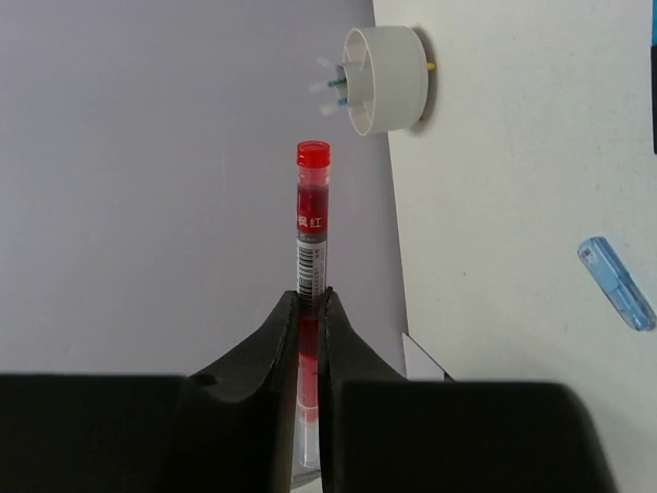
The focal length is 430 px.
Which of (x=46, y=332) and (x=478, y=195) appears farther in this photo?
(x=46, y=332)

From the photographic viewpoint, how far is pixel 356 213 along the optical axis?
0.871 metres

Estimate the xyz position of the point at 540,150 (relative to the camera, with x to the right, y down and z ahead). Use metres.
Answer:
(0.212, -0.096, 0.423)

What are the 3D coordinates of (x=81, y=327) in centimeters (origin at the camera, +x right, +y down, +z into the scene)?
(-46.6, 15.2, 79.7)

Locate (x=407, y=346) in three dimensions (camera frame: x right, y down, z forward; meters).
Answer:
(0.173, 0.220, 0.931)

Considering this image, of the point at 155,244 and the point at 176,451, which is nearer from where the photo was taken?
the point at 176,451

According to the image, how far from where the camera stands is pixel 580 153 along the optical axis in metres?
0.374

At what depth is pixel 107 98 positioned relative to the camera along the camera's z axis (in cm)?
73.7

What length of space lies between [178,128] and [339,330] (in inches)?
29.77

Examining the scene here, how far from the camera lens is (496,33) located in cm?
45.3

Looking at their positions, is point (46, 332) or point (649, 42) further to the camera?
point (46, 332)

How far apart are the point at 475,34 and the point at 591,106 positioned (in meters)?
0.192

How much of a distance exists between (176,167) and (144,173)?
5.8 centimetres

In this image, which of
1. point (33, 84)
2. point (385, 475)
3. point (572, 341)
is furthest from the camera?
point (33, 84)

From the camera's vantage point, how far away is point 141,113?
753 mm

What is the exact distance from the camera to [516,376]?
1.764 ft

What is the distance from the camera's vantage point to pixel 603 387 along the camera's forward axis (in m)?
0.398

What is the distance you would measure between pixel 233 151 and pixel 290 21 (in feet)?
0.848

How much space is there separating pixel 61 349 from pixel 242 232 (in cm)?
40.5

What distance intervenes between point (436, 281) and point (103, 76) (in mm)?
667

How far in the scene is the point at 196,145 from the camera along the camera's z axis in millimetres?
782

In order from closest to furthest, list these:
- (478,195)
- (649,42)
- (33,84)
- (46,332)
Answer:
(649,42) → (478,195) → (33,84) → (46,332)

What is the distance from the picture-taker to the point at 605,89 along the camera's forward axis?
0.339 meters
